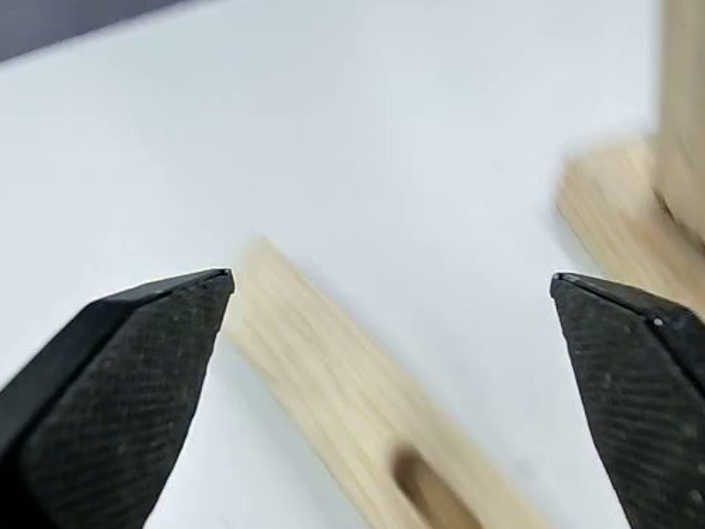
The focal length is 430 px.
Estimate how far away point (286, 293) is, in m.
0.193
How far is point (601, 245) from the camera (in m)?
0.171
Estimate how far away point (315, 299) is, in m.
0.189
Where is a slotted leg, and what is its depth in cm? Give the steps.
Pixel: (373, 453)
Endpoints: (342, 488), (433, 401)
Span in the image = sqrt((433 - 342)**2 + (488 - 401)**2) = 126 px
Actual span ~ 4.1 cm
Depth = focal length * actual span / span in the image = 430 * 4.1 / 126 = 14.0 cm
